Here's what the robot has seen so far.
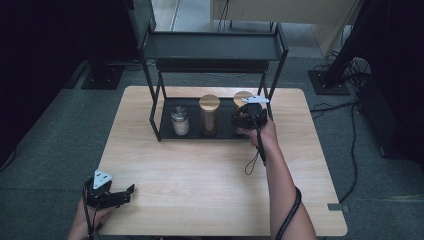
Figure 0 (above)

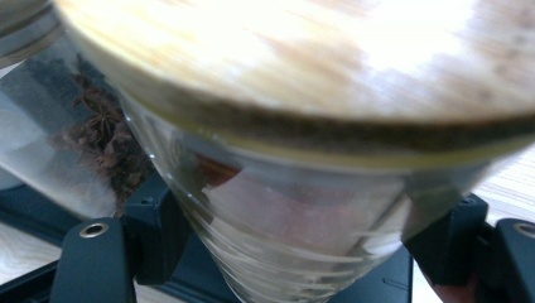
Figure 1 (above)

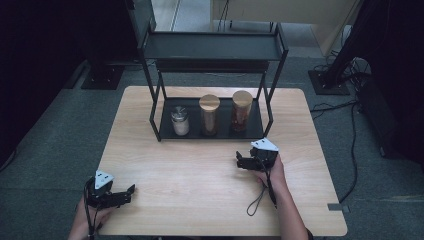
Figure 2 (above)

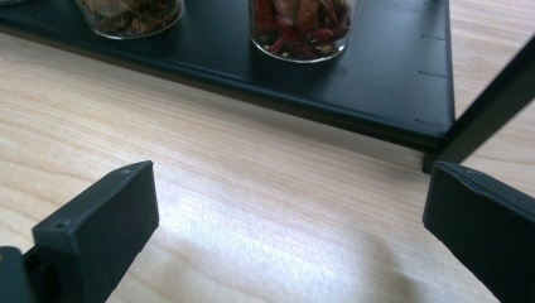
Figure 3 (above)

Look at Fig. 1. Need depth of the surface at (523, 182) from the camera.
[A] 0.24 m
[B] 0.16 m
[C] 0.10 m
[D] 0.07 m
[A]
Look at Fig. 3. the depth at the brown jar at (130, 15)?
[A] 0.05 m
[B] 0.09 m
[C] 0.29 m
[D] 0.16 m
[D]
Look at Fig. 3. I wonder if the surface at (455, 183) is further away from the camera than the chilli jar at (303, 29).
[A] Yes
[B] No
[B]
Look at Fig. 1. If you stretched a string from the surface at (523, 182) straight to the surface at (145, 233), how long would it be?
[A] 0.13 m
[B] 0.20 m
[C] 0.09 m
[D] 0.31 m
[D]
